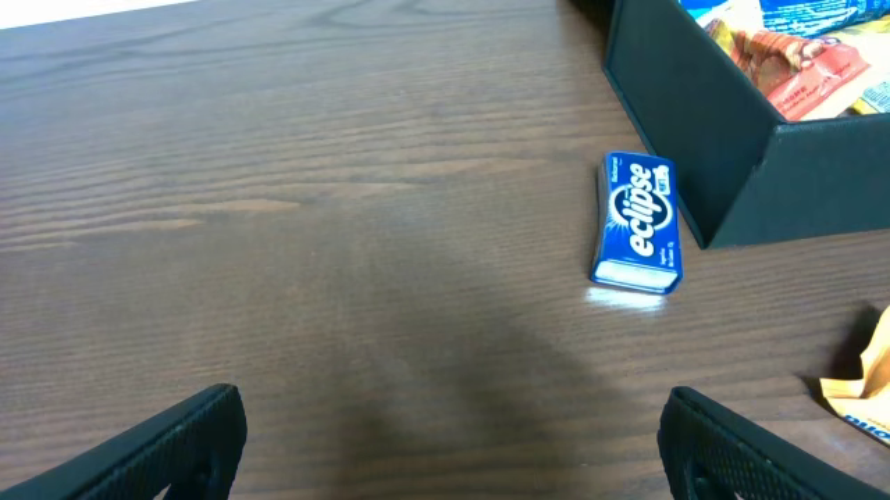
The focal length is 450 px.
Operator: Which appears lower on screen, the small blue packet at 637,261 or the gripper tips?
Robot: The gripper tips.
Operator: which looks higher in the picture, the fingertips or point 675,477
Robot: The fingertips.
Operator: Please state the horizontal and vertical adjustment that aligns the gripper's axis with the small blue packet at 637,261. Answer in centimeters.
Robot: Right: 8.8 centimeters / down: 2.5 centimeters.
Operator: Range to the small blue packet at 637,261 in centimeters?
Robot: 21.0 centimeters.
